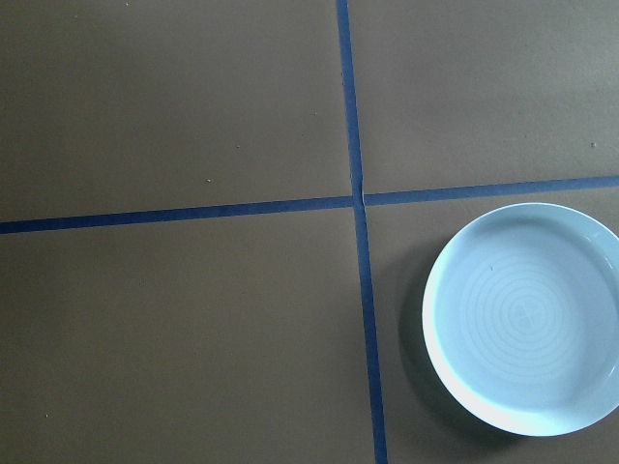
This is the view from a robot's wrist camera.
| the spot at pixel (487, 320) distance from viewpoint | 0.37 m |
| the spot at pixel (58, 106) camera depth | 0.39 m |
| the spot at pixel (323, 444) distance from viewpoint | 0.37 m |
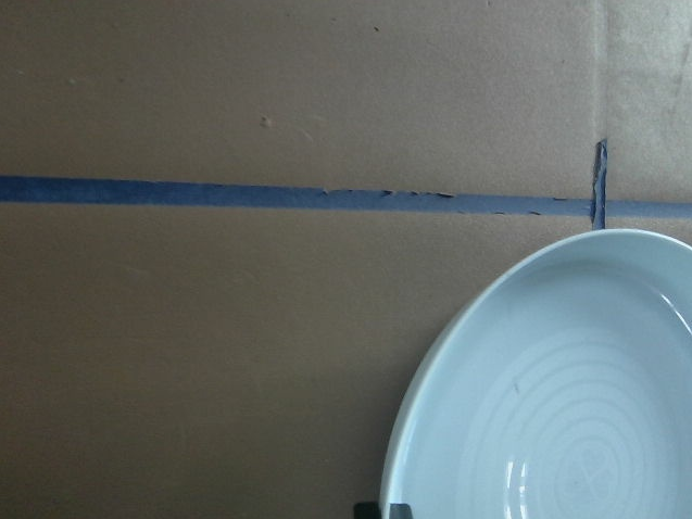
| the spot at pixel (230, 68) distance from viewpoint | 0.21 m |
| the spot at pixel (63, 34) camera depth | 0.19 m |
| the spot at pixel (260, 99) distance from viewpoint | 0.22 m |
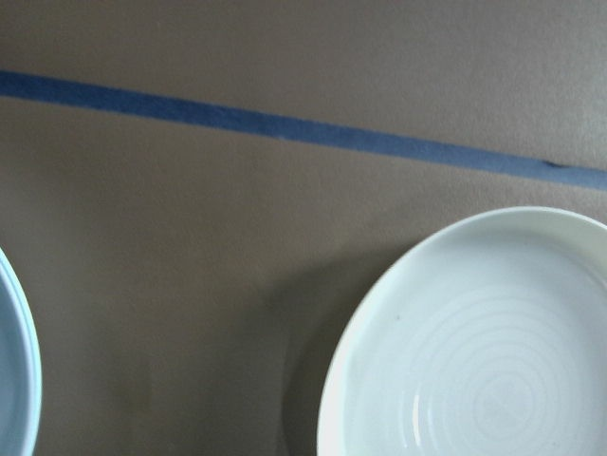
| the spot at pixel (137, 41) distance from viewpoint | 0.19 m |
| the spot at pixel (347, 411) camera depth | 0.20 m |
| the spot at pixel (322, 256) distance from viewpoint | 0.21 m |
